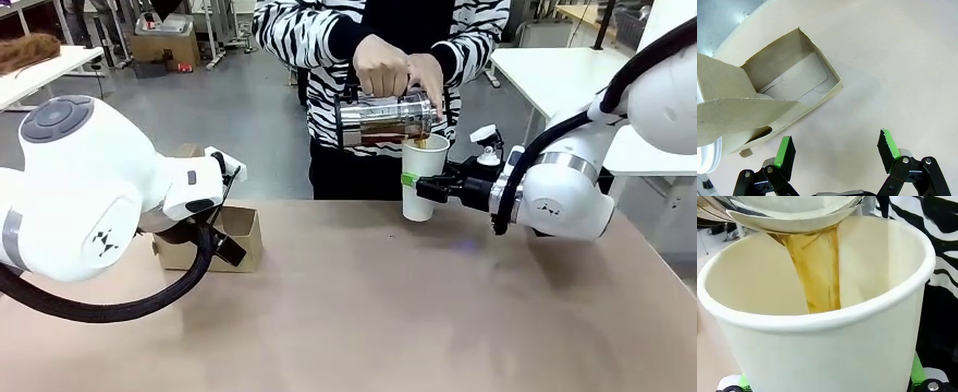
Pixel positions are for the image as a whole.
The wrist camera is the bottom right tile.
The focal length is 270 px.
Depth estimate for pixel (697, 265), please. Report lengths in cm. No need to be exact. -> 71 cm.
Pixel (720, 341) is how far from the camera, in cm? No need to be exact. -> 39 cm.
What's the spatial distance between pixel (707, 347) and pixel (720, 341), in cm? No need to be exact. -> 2 cm.
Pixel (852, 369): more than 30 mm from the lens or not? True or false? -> True.
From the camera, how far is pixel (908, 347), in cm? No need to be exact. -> 9 cm.
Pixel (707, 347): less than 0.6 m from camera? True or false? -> True.
